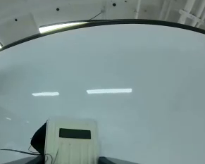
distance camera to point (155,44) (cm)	23.9
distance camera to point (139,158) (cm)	12.2
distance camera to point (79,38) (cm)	26.7
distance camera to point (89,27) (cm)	29.3
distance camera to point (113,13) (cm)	187.8
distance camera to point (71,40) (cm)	26.7
